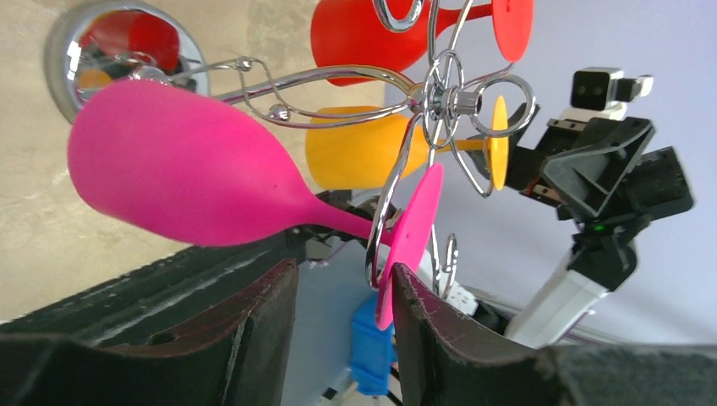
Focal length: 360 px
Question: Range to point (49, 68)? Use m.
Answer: 0.298 meters

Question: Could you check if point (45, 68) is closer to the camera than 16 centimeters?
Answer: No

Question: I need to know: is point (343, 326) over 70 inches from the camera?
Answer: No

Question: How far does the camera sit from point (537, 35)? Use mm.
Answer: 679 millimeters

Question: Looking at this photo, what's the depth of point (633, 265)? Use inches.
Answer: 16.3 inches

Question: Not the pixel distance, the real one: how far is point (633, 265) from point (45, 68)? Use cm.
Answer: 61.6 centimeters

